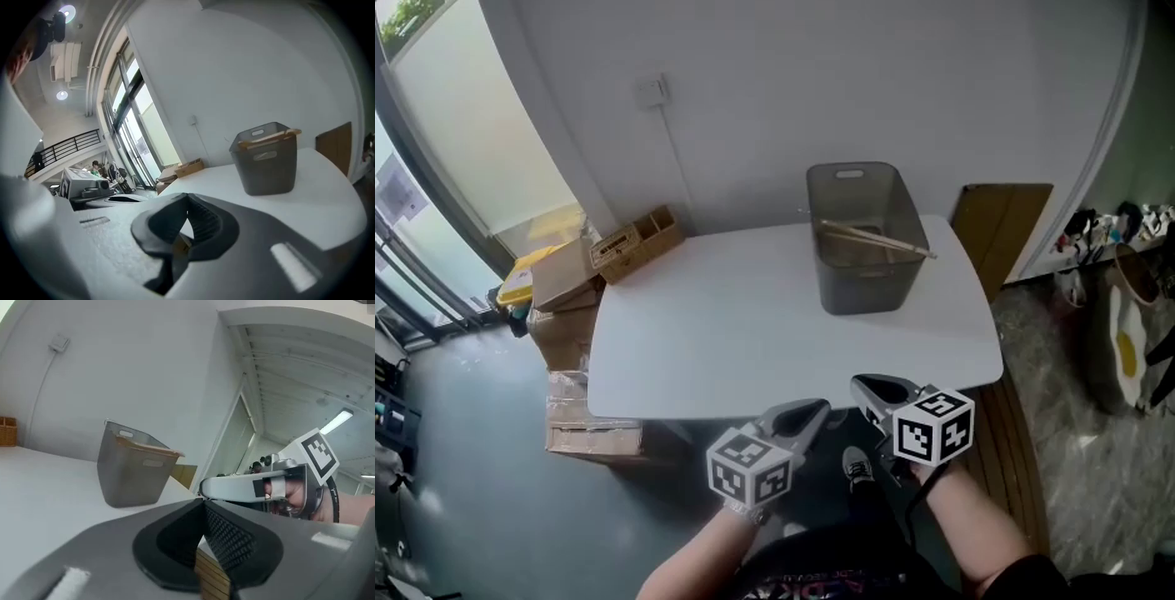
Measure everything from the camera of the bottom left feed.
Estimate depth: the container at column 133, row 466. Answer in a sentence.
The depth of the container at column 133, row 466 is 15.0 inches.
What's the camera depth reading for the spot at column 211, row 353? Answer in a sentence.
The camera sees the spot at column 211, row 353 at a depth of 42.5 inches.
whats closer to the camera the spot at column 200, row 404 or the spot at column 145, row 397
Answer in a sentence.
Looking at the spot at column 200, row 404 and the spot at column 145, row 397, the camera sits closer to the spot at column 145, row 397.
